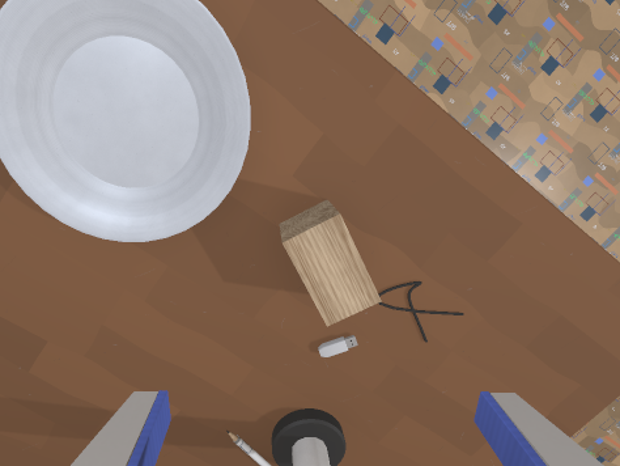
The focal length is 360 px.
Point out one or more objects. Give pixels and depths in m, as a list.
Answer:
- plate (115, 100): 0.317 m
- block (328, 262): 0.319 m
- pen (262, 462): 0.442 m
- plug (336, 346): 0.407 m

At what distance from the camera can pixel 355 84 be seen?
13.61 inches

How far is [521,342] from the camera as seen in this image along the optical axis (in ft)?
1.462

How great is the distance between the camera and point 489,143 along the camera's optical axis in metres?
1.038

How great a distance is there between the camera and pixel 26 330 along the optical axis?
1.205 ft

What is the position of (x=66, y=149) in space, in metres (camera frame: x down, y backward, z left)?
(-0.077, -0.322, 0.230)

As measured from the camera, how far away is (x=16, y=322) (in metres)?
0.363

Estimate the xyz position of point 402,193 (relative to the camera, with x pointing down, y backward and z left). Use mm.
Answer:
(-39, -379, -89)

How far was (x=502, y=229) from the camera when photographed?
0.404 m

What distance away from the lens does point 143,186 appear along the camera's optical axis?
0.340 meters

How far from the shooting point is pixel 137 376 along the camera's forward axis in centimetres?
39.8

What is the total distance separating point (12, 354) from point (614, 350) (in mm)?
695
